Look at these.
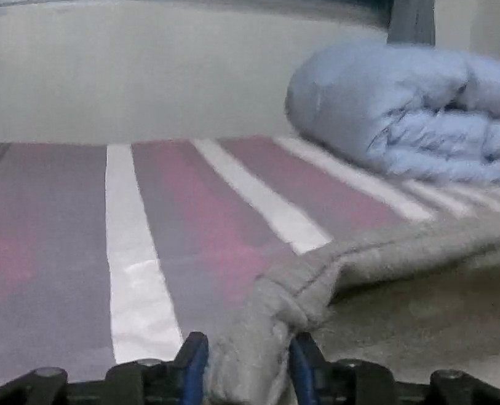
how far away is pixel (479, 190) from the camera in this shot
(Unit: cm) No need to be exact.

approx. 84 centimetres

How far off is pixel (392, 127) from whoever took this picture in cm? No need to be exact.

approx. 84 centimetres

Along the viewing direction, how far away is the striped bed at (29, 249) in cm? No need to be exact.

approx. 48 centimetres

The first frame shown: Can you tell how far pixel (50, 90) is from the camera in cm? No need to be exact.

approx. 141 centimetres

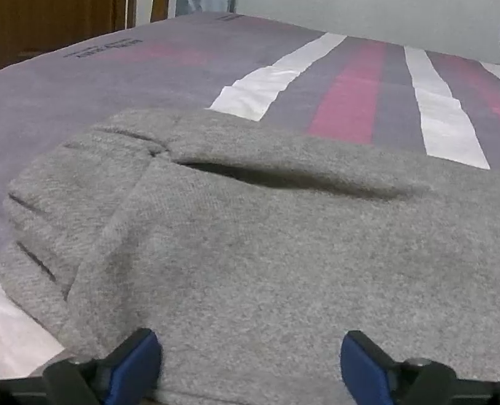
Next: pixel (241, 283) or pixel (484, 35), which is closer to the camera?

pixel (241, 283)

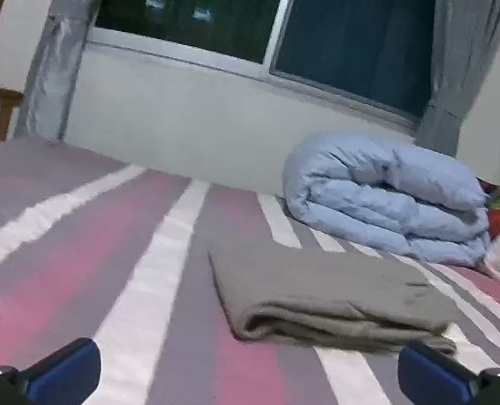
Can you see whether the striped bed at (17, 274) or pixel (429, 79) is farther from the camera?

pixel (429, 79)

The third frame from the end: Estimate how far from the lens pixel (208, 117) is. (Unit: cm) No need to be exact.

approx. 163 centimetres

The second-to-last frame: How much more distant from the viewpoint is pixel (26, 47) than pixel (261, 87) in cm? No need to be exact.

approx. 137 centimetres

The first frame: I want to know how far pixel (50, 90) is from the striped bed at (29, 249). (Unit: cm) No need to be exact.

approx. 111 centimetres

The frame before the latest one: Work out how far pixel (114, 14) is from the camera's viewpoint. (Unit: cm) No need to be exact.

approx. 171 centimetres

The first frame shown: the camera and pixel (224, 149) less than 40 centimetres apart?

no

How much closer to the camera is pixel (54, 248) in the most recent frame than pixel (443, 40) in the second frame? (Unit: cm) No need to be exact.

99 centimetres

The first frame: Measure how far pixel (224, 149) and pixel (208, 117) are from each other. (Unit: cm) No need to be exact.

approx. 65 centimetres

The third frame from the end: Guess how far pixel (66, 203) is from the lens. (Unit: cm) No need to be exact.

approx. 63 centimetres

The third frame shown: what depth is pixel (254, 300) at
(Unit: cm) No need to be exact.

approx. 42 centimetres

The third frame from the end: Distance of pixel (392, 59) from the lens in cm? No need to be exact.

approx. 86 centimetres

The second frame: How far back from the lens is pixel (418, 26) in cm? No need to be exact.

approx. 151 centimetres

